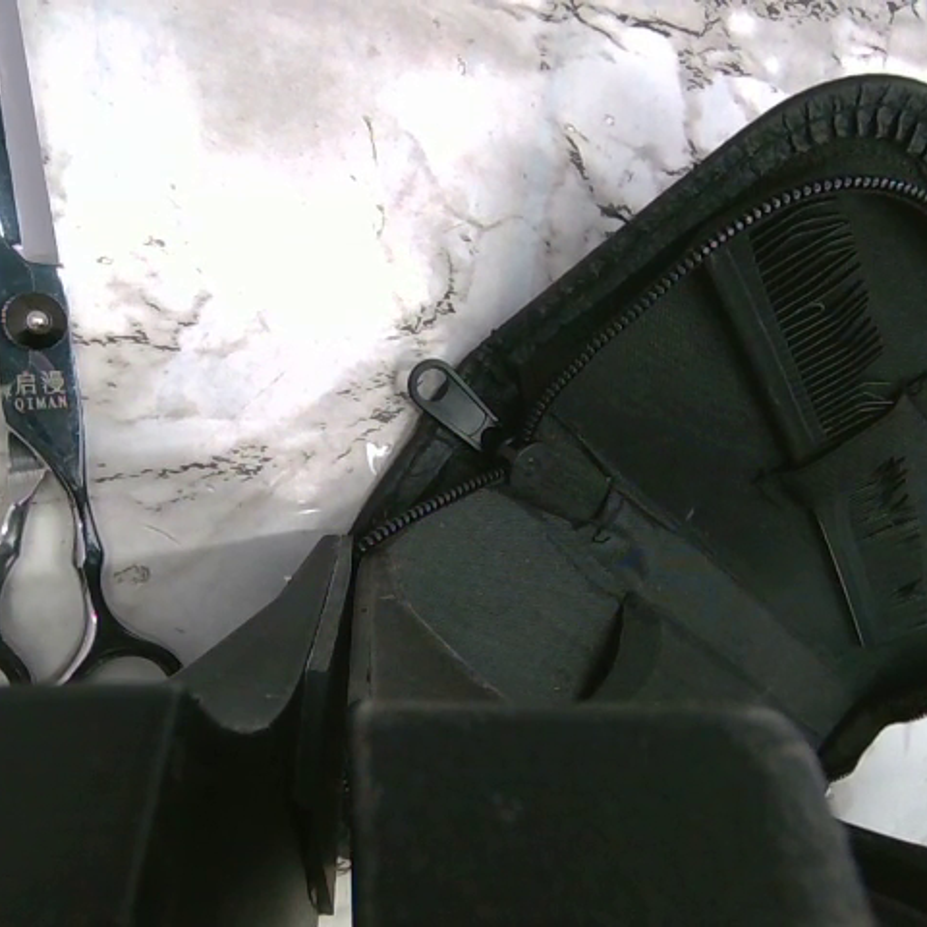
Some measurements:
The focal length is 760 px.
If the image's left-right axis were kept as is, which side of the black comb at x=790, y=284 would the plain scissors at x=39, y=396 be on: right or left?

Left.

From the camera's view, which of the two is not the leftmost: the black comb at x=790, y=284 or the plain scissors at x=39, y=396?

The black comb.

